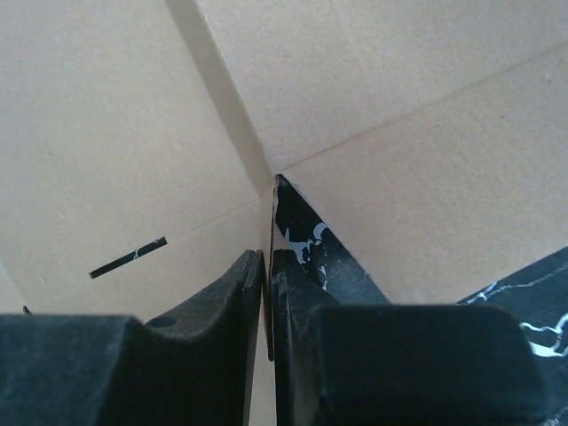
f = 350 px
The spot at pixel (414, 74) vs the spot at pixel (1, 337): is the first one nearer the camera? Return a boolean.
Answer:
False
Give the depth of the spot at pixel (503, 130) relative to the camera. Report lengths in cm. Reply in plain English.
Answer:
16.4cm or so.
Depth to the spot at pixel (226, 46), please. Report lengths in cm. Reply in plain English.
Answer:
Depth: 17.2cm.
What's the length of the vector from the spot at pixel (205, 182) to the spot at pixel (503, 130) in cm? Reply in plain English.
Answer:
Approximately 15.3cm.
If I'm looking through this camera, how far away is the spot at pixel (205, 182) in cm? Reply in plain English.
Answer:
I'd estimate 19.7cm.
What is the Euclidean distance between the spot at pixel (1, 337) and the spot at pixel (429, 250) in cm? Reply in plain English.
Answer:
Close to 18.1cm.
